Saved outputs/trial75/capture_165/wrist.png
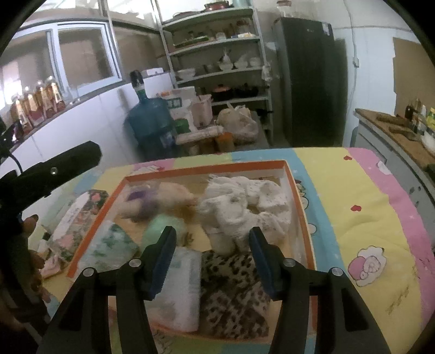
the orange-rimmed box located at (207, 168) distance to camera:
10.6 in.
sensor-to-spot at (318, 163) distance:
10.5 in.
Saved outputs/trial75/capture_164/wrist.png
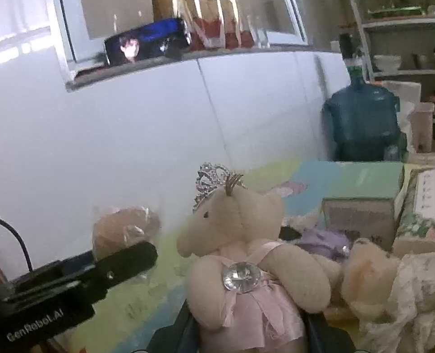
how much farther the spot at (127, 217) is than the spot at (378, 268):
2.1 in.
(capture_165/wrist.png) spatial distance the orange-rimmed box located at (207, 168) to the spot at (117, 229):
6.5 in.
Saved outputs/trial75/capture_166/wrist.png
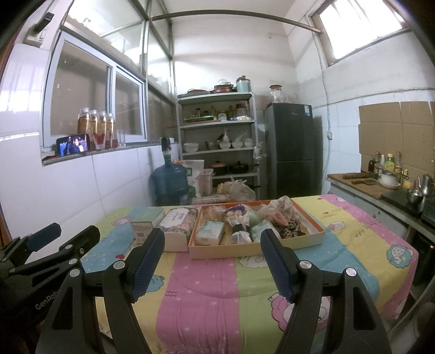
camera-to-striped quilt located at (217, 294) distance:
9.2 in.
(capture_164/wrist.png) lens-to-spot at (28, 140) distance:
11.6 in.
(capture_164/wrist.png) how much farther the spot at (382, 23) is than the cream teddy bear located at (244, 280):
51.8 in.
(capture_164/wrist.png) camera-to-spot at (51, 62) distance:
12.4 in.
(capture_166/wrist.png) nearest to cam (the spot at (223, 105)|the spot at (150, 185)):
The spot at (150, 185).
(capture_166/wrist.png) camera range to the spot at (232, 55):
81.3 in.
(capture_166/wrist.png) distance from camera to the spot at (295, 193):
81.0 in.
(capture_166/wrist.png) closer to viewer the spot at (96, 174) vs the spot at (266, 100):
The spot at (96, 174).
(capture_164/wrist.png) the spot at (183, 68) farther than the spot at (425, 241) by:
13.7 in.
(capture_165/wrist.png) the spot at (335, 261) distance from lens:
5.3 in.
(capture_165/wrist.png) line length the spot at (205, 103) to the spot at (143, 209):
49.9 in.
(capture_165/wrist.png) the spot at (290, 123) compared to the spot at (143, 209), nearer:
The spot at (143, 209).
